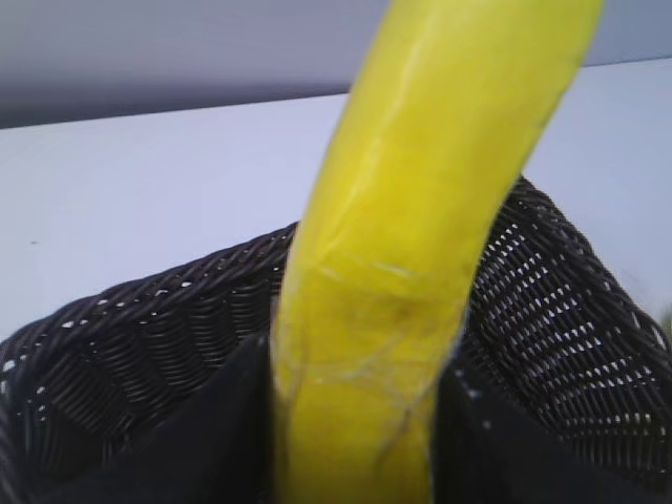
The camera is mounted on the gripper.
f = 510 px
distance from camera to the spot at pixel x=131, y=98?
41.3 centimetres

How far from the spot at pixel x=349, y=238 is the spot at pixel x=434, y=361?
3.1 centimetres

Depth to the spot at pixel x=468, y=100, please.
8.5 centimetres

